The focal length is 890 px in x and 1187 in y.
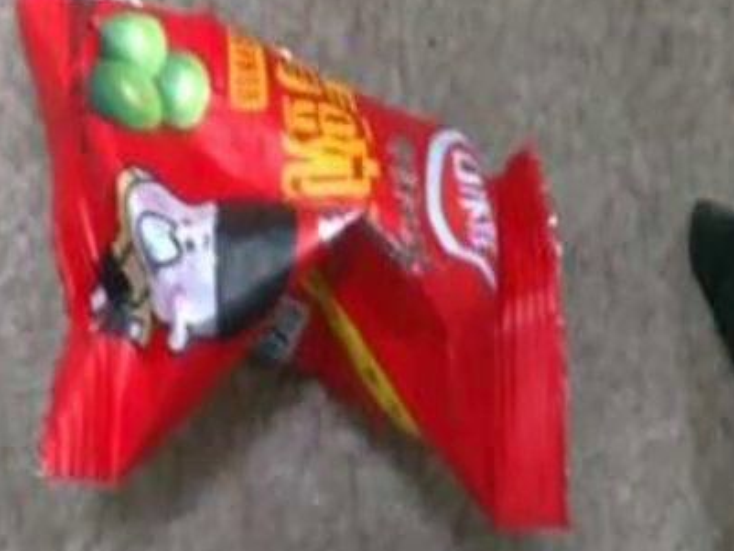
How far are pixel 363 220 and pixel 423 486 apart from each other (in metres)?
0.034

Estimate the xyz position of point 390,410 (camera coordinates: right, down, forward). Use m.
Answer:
(0.002, 0.012, 0.111)

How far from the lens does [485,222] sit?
115mm

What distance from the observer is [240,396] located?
12.1cm

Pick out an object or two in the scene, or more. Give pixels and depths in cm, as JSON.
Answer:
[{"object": "red snack wrapper", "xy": [295, 246], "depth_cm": 10.1}]

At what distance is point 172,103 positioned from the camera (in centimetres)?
10.5

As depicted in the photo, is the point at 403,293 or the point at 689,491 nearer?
the point at 403,293

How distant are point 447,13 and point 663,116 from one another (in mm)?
34

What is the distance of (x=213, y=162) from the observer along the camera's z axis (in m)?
0.103

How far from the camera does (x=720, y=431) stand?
136 mm

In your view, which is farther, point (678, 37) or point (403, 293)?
point (678, 37)

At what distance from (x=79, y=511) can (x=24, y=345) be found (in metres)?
0.018

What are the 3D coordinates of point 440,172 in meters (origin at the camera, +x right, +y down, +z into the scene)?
(0.009, -0.010, 0.115)

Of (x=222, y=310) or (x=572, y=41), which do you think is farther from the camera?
(x=572, y=41)

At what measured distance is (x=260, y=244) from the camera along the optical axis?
10.0 centimetres

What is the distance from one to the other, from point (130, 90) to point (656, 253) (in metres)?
0.078

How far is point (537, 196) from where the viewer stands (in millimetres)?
118

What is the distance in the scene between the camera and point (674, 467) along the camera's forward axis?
0.438 ft
